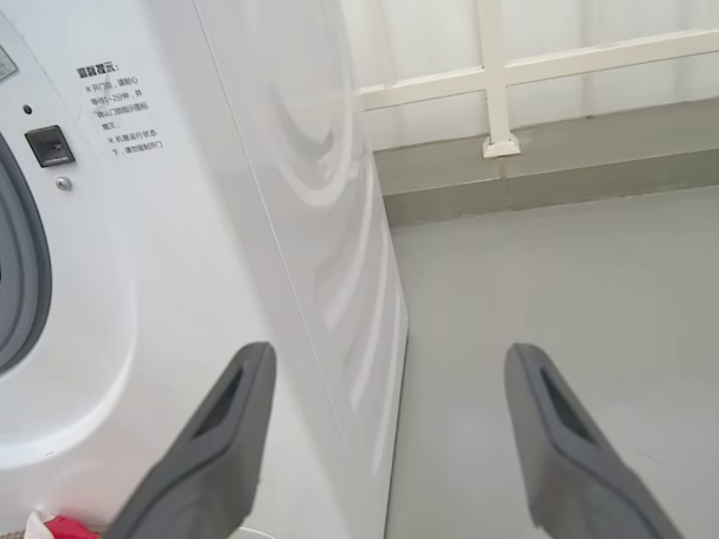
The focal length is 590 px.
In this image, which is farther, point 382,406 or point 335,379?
point 382,406

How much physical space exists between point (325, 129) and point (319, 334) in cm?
19.2

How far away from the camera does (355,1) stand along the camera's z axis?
1077 millimetres

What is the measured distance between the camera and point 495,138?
3.691ft

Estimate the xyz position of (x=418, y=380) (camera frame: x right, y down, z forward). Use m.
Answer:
(0.079, 0.149, 0.784)

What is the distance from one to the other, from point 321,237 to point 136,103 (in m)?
0.220

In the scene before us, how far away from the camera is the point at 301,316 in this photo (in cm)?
42.4

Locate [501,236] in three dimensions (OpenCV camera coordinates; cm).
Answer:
(25.1, -5.9, 103.2)

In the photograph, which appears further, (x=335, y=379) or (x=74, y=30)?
(x=335, y=379)

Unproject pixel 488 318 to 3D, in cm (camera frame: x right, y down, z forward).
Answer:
(18.9, 7.1, 85.9)

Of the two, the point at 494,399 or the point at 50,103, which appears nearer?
the point at 50,103

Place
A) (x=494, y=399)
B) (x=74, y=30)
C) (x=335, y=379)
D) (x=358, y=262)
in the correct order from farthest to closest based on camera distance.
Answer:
(x=494, y=399) > (x=358, y=262) > (x=335, y=379) > (x=74, y=30)

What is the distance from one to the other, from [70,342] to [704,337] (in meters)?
0.715

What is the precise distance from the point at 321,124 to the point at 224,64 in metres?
0.190

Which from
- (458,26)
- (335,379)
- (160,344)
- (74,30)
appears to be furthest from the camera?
(458,26)

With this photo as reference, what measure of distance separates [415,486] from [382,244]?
289 mm

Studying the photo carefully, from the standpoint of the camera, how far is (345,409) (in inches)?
20.21

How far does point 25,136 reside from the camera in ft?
1.100

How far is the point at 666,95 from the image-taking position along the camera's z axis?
1.190 meters

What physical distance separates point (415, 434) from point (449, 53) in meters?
0.750

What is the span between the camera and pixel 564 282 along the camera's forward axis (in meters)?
0.886

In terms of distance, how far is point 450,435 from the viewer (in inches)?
27.37

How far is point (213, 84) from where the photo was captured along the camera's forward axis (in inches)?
12.85
